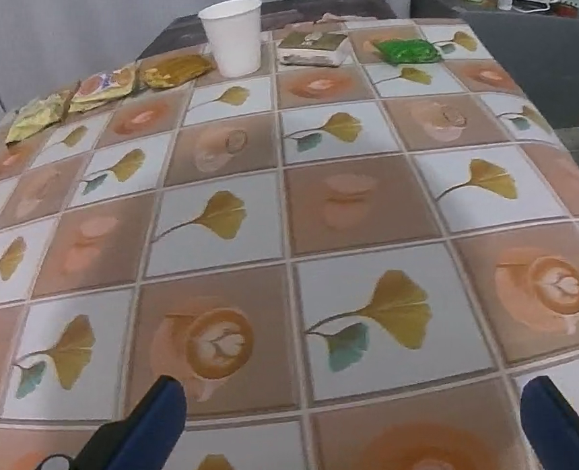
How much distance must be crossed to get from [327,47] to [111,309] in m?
0.357

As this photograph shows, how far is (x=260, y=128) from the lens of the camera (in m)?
0.366

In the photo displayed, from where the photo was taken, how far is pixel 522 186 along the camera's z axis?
268 millimetres

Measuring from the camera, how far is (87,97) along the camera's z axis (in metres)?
0.470

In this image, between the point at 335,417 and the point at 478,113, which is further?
the point at 478,113

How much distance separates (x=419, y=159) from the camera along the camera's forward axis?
0.306 m

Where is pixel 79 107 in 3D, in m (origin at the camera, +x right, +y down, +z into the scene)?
(-0.275, -0.166, 0.469)

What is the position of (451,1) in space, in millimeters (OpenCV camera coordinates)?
(403, -637, 918)

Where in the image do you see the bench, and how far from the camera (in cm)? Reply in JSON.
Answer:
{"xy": [281, 233], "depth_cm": 26.6}

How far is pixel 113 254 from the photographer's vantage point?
10.84 inches

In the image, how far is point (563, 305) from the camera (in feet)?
0.635

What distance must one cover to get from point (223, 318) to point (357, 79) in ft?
1.007

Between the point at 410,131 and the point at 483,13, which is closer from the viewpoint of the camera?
the point at 410,131

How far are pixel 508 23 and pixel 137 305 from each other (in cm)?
107.1

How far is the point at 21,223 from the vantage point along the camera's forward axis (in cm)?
32.9

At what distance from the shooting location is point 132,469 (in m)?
0.075

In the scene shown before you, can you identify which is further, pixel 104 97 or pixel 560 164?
pixel 104 97

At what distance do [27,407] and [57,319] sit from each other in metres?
0.064
